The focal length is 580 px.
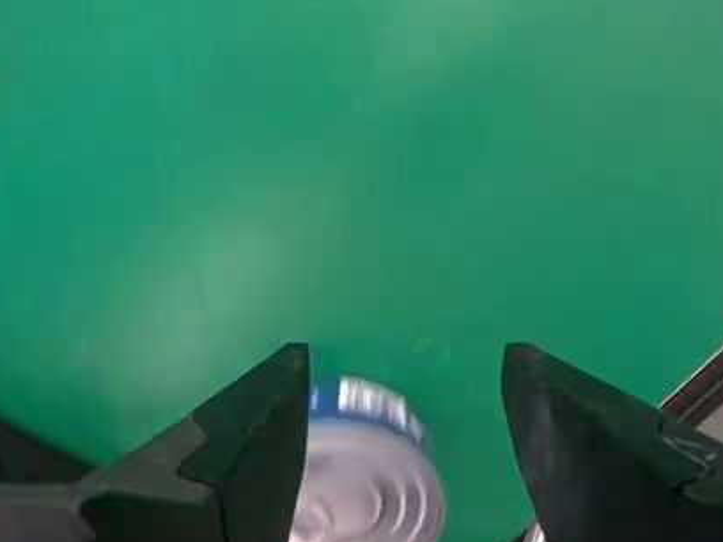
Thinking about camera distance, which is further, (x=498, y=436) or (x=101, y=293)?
(x=498, y=436)

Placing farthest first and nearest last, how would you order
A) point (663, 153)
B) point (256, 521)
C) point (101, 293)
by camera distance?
point (101, 293)
point (663, 153)
point (256, 521)

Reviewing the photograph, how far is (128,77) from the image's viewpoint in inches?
7.55

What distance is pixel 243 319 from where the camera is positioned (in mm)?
229

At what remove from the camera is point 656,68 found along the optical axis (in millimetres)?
193

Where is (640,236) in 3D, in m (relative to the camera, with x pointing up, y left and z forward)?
(0.013, -0.105, 0.217)

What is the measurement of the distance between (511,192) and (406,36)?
6.6 cm

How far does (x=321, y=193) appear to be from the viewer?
0.209 metres

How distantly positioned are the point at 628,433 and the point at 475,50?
0.153m

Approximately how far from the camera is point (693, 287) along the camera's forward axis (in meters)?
0.225

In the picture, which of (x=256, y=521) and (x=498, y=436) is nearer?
(x=256, y=521)

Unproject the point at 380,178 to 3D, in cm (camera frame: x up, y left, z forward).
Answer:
(3.4, -0.7, 20.7)

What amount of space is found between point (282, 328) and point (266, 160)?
0.224 feet

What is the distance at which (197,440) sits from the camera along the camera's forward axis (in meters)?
0.067

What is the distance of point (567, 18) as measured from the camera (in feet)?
0.612

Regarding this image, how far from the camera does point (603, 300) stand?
227 millimetres

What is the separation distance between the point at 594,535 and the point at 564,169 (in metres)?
0.156
